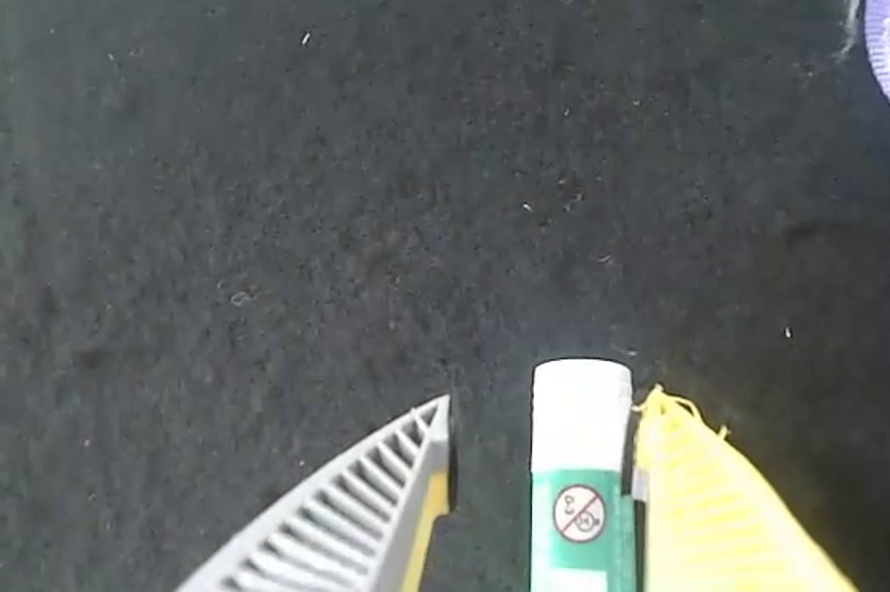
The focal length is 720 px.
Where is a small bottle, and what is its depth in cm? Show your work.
Pixel: (581, 513)
Endpoints: (532, 508), (632, 508)
Apparent span = 632 - 532 = 100 px
True span: about 1.9 cm
Distance from the camera = focal length * true span / apparent span = 720 * 1.9 / 100 = 13.7 cm
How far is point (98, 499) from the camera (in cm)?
20.2
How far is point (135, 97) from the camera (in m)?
0.26
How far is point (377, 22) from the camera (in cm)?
23.0
